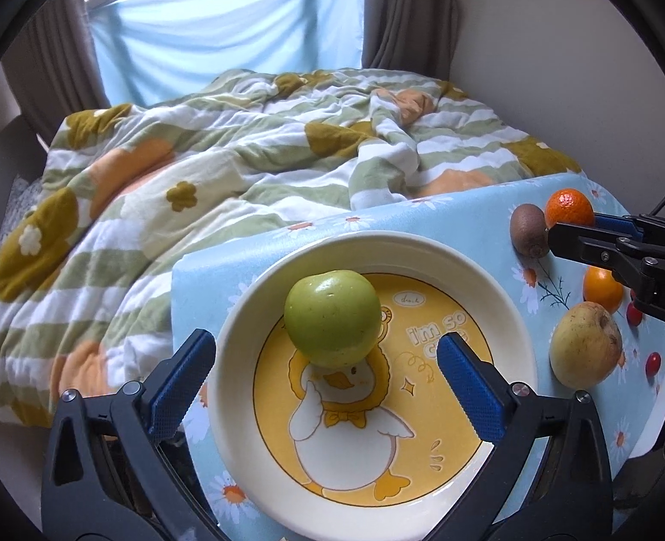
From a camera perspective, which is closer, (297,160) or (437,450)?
(437,450)

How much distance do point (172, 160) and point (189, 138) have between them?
0.261 ft

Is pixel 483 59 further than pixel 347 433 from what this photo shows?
Yes

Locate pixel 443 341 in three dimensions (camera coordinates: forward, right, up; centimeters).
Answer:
(10.5, 4.9, -3.1)

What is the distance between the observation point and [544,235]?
0.619 ft

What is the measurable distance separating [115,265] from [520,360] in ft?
1.963

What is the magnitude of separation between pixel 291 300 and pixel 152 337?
12.25 inches

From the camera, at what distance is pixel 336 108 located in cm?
69.3

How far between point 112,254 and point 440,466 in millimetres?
575

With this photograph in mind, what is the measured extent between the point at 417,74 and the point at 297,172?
931 mm

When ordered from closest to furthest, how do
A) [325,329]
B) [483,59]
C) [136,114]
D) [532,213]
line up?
1. [325,329]
2. [532,213]
3. [136,114]
4. [483,59]

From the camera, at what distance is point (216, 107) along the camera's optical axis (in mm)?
591

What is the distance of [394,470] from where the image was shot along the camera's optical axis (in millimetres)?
125

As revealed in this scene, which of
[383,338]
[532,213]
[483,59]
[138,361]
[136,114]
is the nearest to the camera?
[383,338]

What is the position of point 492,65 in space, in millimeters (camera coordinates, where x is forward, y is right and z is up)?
(732, 719, 890)

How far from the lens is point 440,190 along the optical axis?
1.582 ft

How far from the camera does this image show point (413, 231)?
0.740 feet

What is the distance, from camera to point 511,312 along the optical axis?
0.149 m

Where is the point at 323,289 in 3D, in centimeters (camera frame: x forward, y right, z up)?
(13.4, -0.5, -1.0)

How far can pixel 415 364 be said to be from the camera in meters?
0.161

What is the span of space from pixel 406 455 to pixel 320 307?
0.361 feet

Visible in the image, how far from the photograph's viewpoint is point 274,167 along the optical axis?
534 millimetres

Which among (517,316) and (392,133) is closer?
(517,316)
